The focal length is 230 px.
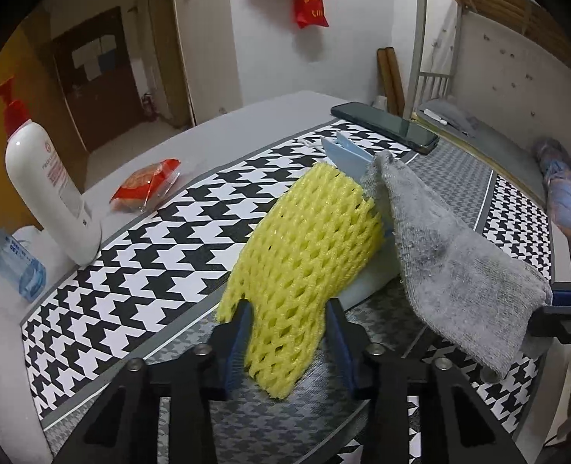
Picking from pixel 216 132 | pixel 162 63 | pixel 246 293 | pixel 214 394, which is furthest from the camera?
pixel 162 63

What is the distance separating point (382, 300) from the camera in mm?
134

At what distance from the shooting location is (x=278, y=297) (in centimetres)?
10.8

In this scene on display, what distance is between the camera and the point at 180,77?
1910 mm

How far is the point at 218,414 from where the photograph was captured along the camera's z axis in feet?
0.306

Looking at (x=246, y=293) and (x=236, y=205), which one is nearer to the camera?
(x=246, y=293)

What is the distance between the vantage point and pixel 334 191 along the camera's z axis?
0.393 feet

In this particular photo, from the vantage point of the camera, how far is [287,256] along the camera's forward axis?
11.4 centimetres

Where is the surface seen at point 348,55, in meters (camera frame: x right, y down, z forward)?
(0.460, -1.324, 1.314)

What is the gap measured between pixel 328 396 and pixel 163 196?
21.9 centimetres

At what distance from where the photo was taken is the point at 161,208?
0.204 metres

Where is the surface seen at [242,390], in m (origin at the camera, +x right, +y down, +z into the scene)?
(-0.024, 0.085, 0.103)

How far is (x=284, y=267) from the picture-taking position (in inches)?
4.42

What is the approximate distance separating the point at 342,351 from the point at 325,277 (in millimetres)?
39

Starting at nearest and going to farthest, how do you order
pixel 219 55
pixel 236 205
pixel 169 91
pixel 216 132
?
pixel 236 205 < pixel 216 132 < pixel 219 55 < pixel 169 91

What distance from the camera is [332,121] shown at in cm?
31.6

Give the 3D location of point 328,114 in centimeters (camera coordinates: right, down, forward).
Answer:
(6.8, -19.0, 33.7)

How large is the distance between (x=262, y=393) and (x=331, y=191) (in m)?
0.115

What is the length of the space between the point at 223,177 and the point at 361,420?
23.3 centimetres

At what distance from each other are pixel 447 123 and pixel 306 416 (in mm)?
1488

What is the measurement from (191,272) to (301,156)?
0.546 feet
